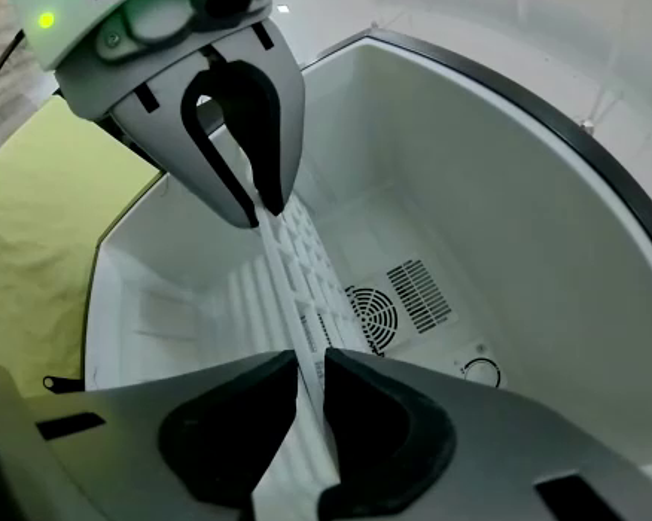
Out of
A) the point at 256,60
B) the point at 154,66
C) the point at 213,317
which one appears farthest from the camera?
the point at 213,317

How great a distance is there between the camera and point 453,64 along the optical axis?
0.108m

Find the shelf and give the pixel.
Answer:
(295, 265)

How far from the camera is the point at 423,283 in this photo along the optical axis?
27.3 centimetres

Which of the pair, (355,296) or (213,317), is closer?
(355,296)

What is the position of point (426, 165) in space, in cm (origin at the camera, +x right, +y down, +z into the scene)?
(10.3, -9.5, 20.7)

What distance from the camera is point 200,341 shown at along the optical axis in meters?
0.318

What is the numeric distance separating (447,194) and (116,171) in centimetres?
58.4

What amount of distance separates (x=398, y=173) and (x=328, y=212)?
12.1cm

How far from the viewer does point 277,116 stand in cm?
10.8

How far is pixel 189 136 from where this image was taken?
3.37 inches

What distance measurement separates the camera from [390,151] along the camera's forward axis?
26.5 cm

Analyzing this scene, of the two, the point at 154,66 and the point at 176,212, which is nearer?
the point at 154,66

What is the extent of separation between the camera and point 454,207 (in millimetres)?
202

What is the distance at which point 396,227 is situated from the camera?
0.311 metres

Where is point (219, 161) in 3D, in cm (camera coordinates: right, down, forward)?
(-5.5, -5.1, 10.2)

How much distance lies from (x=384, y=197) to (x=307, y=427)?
34.3 centimetres

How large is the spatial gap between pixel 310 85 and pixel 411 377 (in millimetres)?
240
